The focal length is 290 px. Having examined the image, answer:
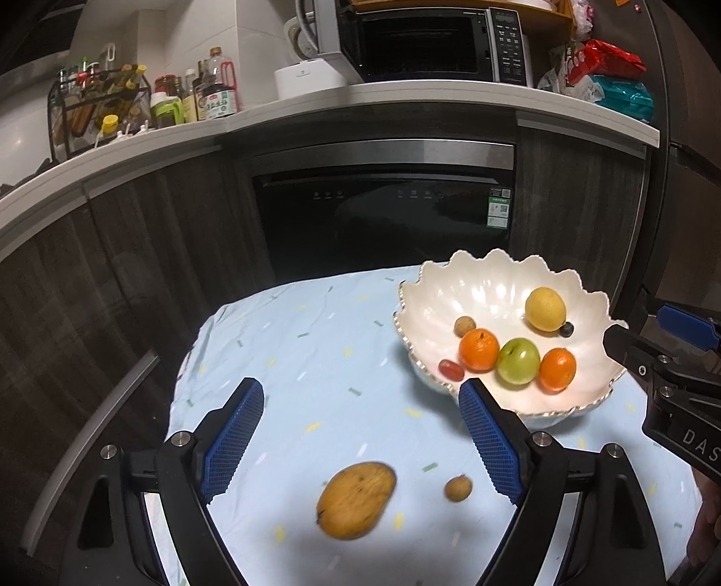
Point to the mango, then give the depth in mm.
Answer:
[356,499], 166 mm

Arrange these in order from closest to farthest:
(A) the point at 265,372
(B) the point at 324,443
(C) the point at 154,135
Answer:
(B) the point at 324,443, (A) the point at 265,372, (C) the point at 154,135

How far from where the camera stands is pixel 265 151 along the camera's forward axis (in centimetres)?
57.5

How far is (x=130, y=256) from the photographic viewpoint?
383 millimetres

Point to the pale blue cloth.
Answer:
[308,341]

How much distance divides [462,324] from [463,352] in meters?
0.05

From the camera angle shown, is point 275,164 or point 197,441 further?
point 275,164

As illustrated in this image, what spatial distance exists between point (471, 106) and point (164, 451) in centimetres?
58.3

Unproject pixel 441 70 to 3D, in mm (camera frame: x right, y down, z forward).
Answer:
(205, -569, 542)

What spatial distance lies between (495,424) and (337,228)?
602 millimetres

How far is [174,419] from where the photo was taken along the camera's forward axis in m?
0.25

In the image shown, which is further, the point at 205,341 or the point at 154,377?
the point at 154,377

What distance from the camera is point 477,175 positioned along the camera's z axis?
19.10 inches

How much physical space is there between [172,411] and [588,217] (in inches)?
30.32

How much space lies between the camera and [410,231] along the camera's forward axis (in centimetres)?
59.3

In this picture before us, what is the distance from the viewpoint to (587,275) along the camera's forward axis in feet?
1.63

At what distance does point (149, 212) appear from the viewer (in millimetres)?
409

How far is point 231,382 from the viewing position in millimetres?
304

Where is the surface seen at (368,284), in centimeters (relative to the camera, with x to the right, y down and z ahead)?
(1.3, -1.3, 46.5)
